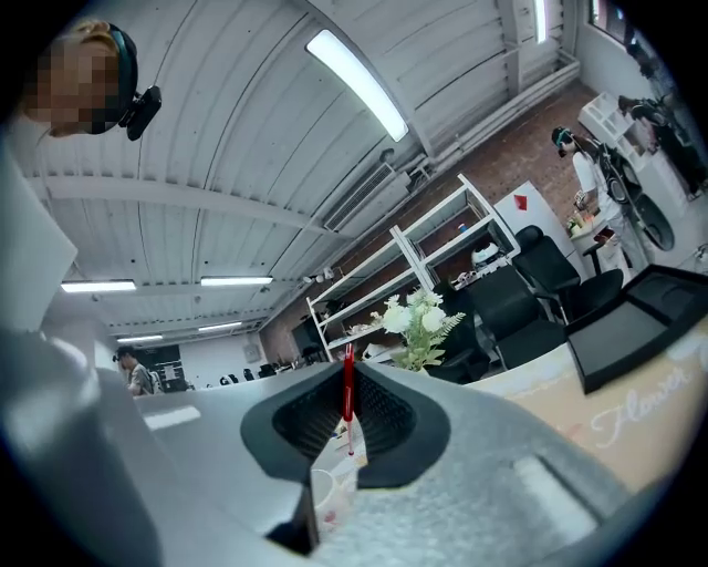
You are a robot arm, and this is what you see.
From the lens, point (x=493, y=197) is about 1.7 meters away.
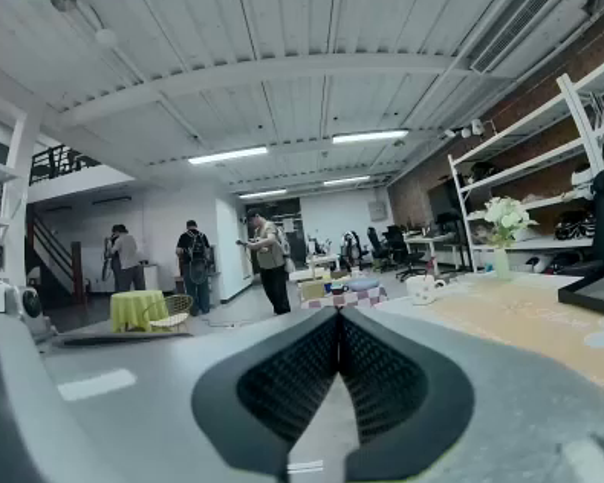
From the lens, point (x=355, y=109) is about 2.9 meters away.
